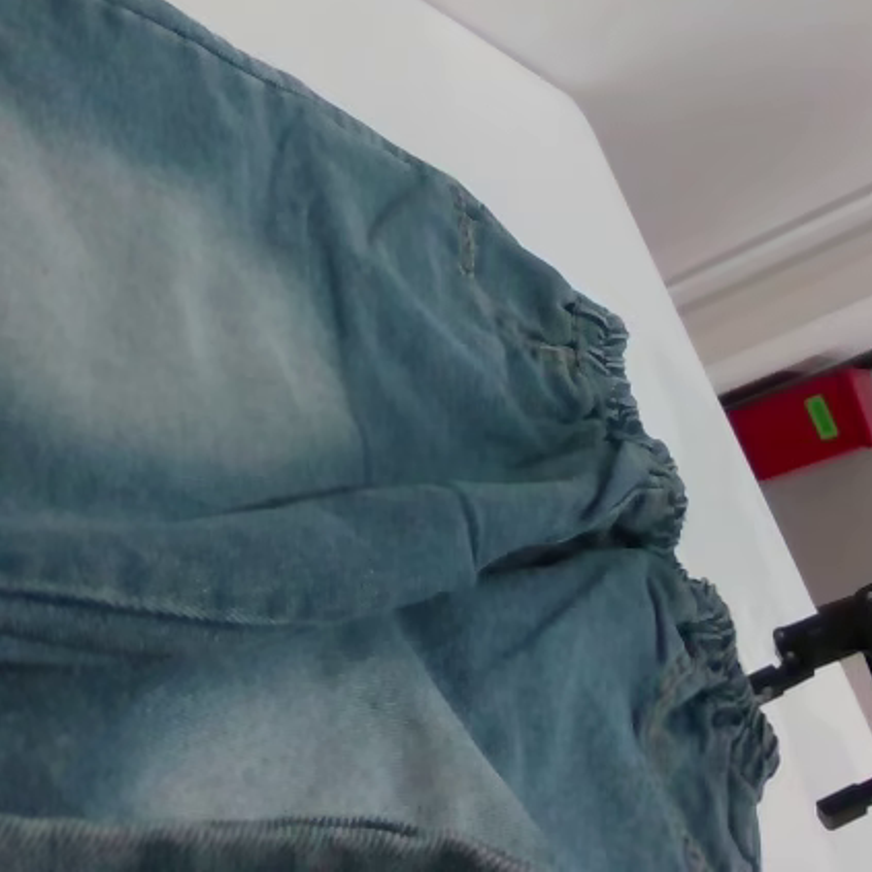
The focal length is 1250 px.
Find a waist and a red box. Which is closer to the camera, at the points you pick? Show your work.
Waist: at (648, 501), depth ≈ 49.7 cm
Red box: at (809, 425), depth ≈ 249.9 cm
Compare the depths: 49.7 < 249.9
Answer: waist
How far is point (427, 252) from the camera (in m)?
0.481
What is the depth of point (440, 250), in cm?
49.2
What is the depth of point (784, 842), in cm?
54.9
